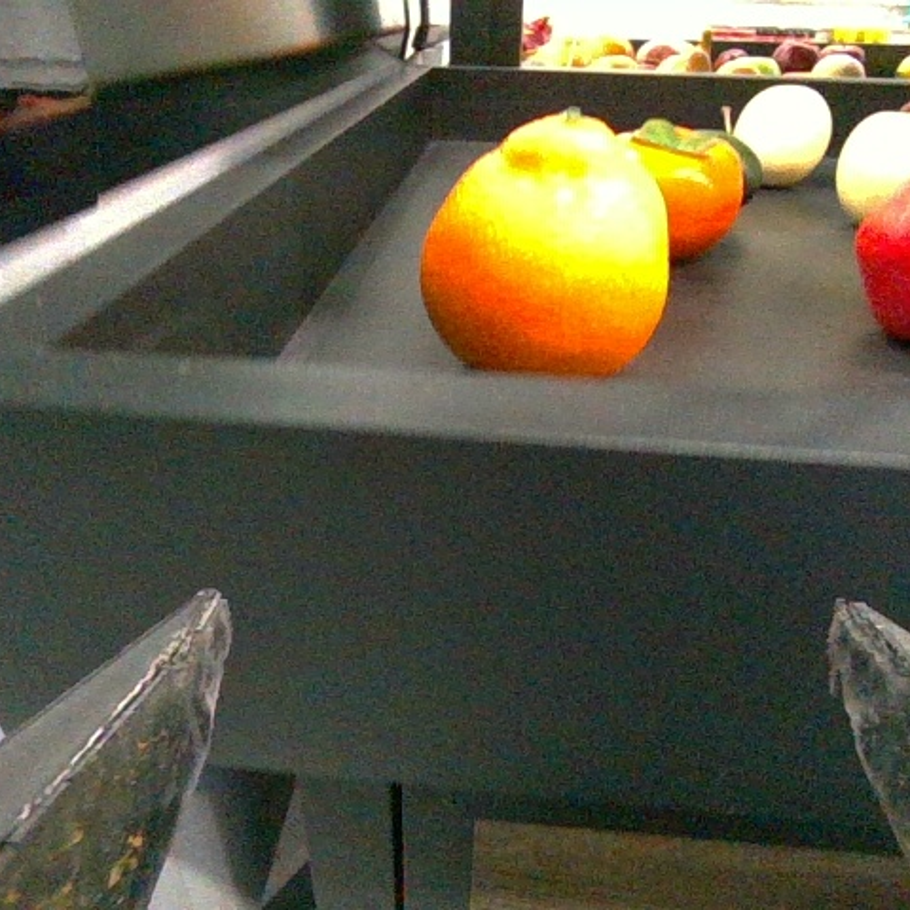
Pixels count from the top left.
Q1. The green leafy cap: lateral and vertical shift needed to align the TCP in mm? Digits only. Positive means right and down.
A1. +106, -18

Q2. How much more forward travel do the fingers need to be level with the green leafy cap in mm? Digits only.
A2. 364

